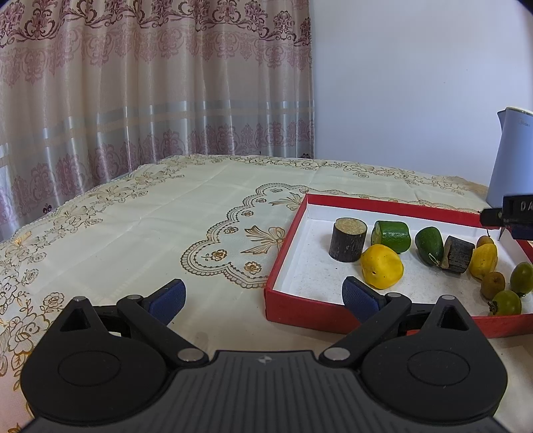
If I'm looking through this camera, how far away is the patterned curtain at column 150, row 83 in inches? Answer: Roughly 29 inches
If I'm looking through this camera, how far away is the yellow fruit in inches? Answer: Roughly 8 inches
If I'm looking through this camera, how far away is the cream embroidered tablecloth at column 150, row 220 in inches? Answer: Roughly 13 inches
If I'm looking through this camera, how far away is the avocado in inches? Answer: Roughly 9 inches
